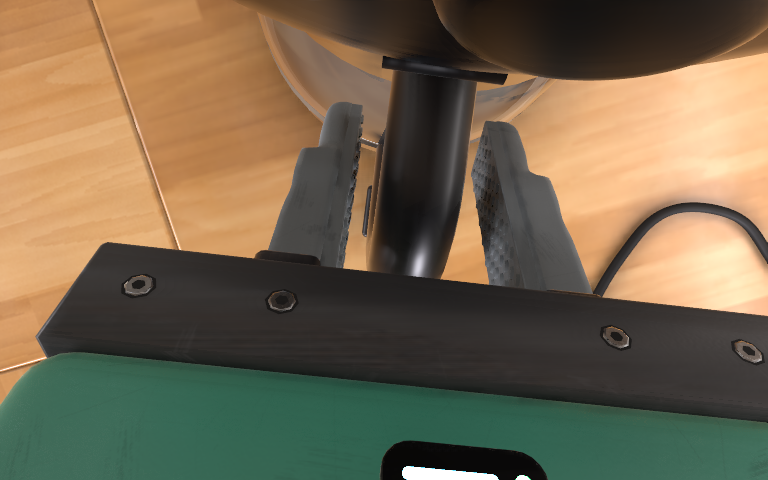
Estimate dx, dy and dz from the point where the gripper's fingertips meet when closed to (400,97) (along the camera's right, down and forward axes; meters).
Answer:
(-0.007, -0.002, -0.040)

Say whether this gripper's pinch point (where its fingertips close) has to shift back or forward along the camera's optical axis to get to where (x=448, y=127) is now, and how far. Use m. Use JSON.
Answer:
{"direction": "back", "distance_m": 0.042}

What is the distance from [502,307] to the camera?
78 millimetres

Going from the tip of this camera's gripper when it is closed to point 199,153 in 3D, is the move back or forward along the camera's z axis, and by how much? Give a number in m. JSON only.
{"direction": "forward", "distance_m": 0.136}

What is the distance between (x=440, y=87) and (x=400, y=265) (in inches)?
1.76

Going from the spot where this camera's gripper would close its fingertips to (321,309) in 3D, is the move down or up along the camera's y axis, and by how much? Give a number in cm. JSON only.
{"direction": "down", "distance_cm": 4.2}

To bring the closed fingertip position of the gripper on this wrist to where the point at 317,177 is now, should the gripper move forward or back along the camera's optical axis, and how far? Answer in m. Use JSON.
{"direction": "back", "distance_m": 0.041}

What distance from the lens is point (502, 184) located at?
0.421ft

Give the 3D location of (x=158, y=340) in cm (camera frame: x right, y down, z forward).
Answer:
(-3.0, 1.3, 6.6)

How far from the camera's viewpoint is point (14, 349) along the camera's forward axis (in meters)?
0.31

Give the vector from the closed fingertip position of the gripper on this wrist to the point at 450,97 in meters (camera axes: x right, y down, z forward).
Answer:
(0.004, -0.001, -0.043)

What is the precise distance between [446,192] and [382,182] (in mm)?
17

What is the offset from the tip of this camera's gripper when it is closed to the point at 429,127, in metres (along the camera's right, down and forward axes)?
(-0.001, 0.006, -0.043)

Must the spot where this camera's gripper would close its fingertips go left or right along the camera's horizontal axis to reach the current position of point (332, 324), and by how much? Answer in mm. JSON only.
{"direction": "left", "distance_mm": 19}

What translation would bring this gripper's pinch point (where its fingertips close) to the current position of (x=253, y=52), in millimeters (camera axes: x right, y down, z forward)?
(-87, -77, 130)

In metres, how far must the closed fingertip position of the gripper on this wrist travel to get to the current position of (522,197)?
0.05

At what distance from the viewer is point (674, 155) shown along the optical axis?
30.7 cm

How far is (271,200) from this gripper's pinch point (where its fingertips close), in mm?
162

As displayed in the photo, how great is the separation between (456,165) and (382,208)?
21mm

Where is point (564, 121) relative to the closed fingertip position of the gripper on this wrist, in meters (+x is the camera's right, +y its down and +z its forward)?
(0.098, -0.039, 0.141)
